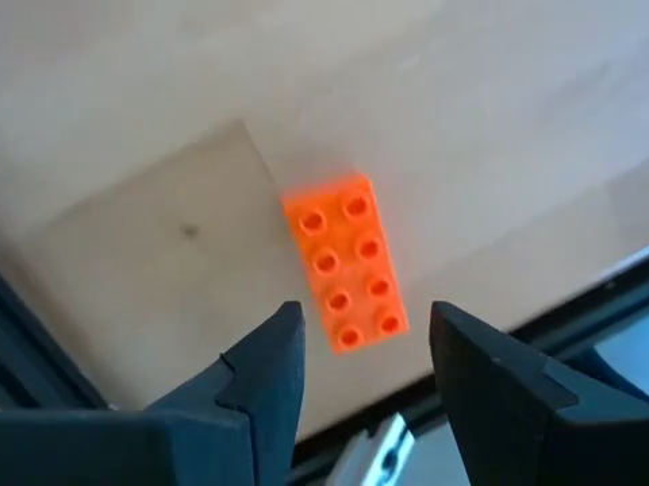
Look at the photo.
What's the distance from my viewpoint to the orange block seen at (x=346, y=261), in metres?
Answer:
I'd estimate 0.169m.
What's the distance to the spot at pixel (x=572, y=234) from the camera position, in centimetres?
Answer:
I'd say 20.2cm.
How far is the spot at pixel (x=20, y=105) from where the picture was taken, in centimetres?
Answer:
Approximately 15.0cm.
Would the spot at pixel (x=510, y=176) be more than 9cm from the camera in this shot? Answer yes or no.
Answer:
Yes
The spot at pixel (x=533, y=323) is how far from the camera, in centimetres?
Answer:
The spot at pixel (x=533, y=323) sits about 21.6cm away.
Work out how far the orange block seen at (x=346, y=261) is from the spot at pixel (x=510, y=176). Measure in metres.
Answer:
The distance is about 0.082m.
